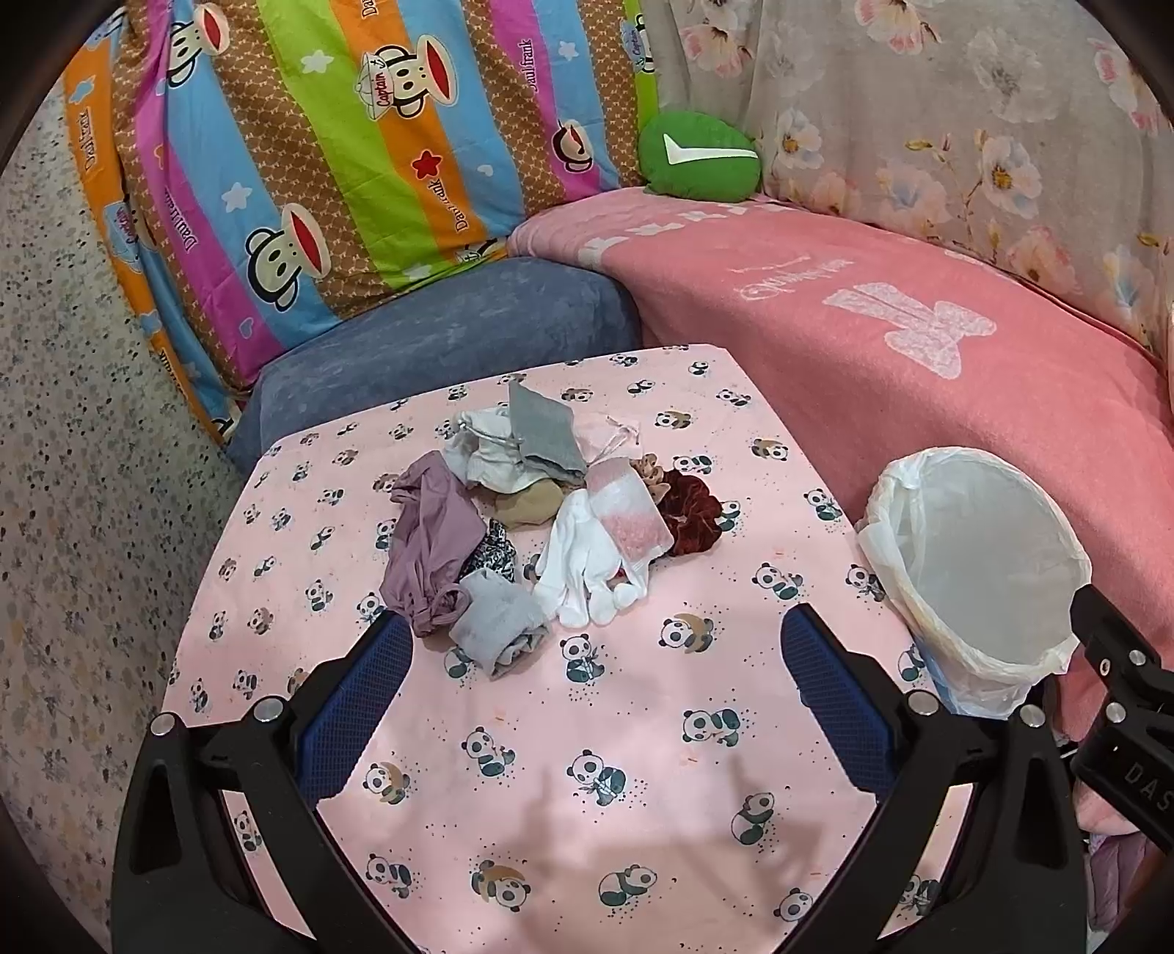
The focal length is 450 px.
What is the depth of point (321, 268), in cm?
74.5
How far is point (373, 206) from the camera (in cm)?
73.3
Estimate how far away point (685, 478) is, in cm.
34.9
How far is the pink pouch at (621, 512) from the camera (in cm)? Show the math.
True size ≈ 3.8 cm
Endpoints: (601, 523), (651, 497)
Size in the image = √((651 - 601)² + (523 - 497)²) = 56 px
Depth = focal length · true size / size in the image = 450 · 3.8 / 56 = 30.5 cm
